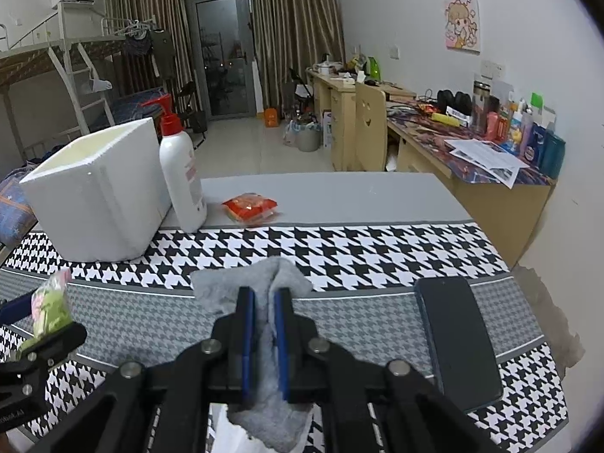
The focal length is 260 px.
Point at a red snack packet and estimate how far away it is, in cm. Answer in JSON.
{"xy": [249, 208], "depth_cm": 38.0}
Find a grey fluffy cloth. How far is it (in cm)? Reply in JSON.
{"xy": [276, 422], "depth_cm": 7.4}
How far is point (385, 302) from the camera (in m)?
0.258
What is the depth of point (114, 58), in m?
2.948
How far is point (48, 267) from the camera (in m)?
0.347
